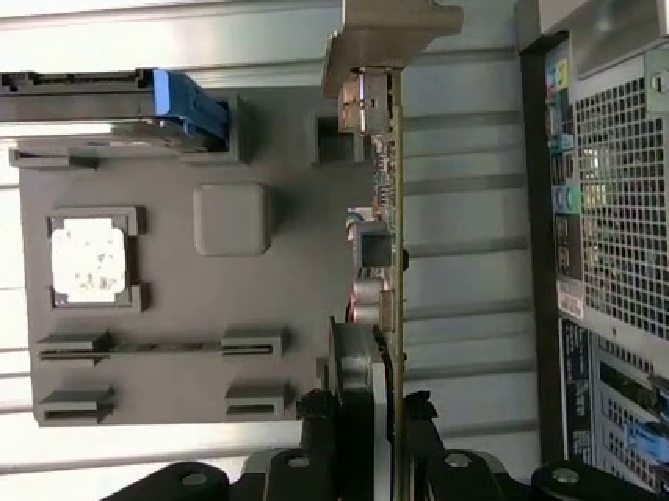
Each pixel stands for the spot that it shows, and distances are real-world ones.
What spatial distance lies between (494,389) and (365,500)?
0.278 metres

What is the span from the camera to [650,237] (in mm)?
261

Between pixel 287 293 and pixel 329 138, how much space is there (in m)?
0.101

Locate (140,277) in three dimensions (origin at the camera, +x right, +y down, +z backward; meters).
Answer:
(-0.120, 0.017, -0.383)

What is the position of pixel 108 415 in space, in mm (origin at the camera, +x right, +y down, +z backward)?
(-141, 104, -391)

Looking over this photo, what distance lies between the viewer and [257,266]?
15.16 inches

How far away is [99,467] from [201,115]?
10.19 inches

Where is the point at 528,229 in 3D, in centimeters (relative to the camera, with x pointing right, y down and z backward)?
(11.9, -1.3, -37.6)

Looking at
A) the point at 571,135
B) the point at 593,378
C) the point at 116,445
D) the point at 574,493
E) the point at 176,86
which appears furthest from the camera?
the point at 116,445

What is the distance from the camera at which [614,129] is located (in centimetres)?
28.4

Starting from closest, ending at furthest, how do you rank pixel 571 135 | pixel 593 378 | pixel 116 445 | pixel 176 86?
pixel 176 86, pixel 571 135, pixel 593 378, pixel 116 445

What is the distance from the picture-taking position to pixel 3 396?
40.0 cm

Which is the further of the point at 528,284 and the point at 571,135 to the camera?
the point at 528,284

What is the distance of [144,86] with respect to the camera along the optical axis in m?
0.227

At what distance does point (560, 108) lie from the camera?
0.344 m

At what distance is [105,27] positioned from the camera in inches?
14.92

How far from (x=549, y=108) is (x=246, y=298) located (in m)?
0.215

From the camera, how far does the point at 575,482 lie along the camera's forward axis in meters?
0.101

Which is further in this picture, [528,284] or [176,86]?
[528,284]

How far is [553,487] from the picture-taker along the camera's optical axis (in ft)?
0.330

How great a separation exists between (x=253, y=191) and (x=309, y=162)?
107 millimetres

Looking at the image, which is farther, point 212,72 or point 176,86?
point 212,72

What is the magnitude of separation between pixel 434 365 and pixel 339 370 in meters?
0.263
